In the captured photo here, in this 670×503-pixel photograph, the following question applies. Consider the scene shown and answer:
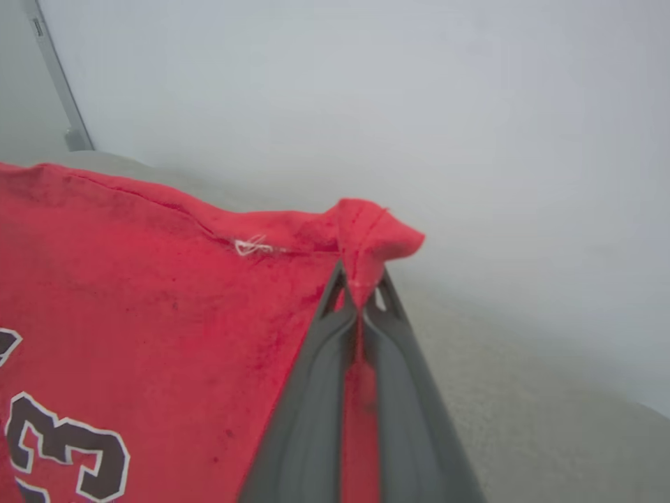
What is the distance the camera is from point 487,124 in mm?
418

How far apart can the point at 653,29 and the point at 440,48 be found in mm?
211

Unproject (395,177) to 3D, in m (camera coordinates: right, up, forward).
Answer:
(0.095, 0.117, 0.531)

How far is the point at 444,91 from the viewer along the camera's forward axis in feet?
1.394

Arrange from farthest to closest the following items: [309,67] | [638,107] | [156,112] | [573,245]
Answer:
[156,112] > [309,67] > [573,245] > [638,107]

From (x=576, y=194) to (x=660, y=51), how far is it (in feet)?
0.541

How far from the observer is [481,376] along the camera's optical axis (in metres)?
0.339

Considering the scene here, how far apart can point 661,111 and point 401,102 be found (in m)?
0.292

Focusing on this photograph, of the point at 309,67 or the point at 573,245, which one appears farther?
the point at 309,67

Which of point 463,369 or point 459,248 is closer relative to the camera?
point 463,369

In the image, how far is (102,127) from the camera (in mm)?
960

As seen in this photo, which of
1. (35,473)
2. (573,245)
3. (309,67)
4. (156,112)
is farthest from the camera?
(156,112)

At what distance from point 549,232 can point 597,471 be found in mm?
286

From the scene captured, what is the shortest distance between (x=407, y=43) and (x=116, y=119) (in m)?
0.814

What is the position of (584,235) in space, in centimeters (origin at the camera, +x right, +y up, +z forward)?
(32.9, 2.2, 42.5)

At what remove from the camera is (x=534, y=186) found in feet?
1.399

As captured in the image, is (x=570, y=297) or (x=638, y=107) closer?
(x=638, y=107)

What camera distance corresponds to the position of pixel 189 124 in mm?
735

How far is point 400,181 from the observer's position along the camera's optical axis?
531 millimetres

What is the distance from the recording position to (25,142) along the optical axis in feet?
3.030

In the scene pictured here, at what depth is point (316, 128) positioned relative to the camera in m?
0.563

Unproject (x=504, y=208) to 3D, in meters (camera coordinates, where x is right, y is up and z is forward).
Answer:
(0.238, 0.061, 0.463)

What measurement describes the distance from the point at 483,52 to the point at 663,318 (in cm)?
42.4
